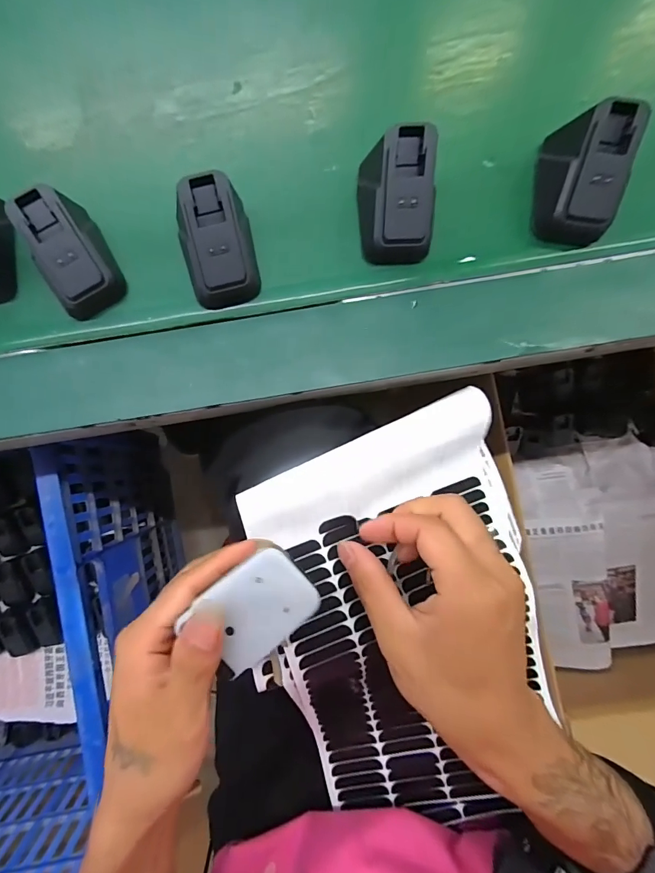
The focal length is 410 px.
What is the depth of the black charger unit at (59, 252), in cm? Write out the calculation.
Endpoints: (33, 187), (103, 311)
Actual size ≈ 8.5 cm
Size in pixels = sqrt((103 - 33)^2 + (311 - 187)^2) = 142 px
Depth = focal length * actual size / size in pixels = 410 * 8.5 / 142 = 24.5 cm
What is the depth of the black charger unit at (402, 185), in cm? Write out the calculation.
Endpoints: (397, 125), (390, 265)
Actual size ≈ 8.5 cm
Size in pixels = sqrt((397 - 390)^2 + (265 - 125)^2) = 140 px
Depth = focal length * actual size / size in pixels = 410 * 8.5 / 140 = 24.9 cm
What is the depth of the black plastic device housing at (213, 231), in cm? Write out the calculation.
Endpoints: (200, 173), (232, 306)
Actual size ≈ 8.2 cm
Size in pixels = sqrt((232 - 200)^2 + (306 - 173)^2) = 137 px
Depth = focal length * actual size / size in pixels = 410 * 8.2 / 137 = 24.5 cm
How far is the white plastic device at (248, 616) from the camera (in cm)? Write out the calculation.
Endpoints: (176, 634), (272, 544)
Actual size ≈ 6.7 cm
Size in pixels = sqrt((272 - 176)^2 + (634 - 544)^2) = 132 px
Depth = focal length * actual size / size in pixels = 410 * 6.7 / 132 = 20.8 cm
